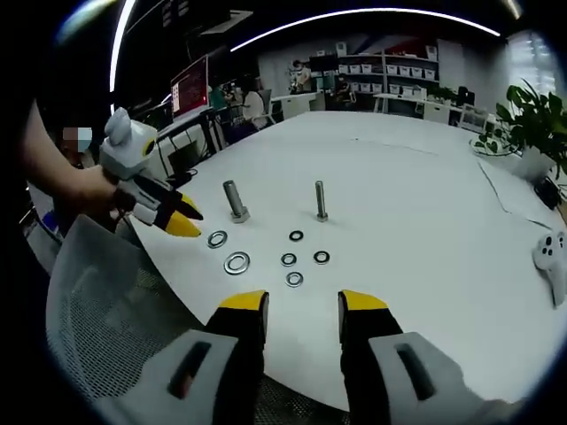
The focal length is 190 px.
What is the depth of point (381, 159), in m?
0.405
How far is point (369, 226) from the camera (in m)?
0.246
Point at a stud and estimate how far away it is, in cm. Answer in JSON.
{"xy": [234, 199], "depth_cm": 28.1}
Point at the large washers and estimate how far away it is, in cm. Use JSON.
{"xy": [237, 263], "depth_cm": 23.0}
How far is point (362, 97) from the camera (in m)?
4.065
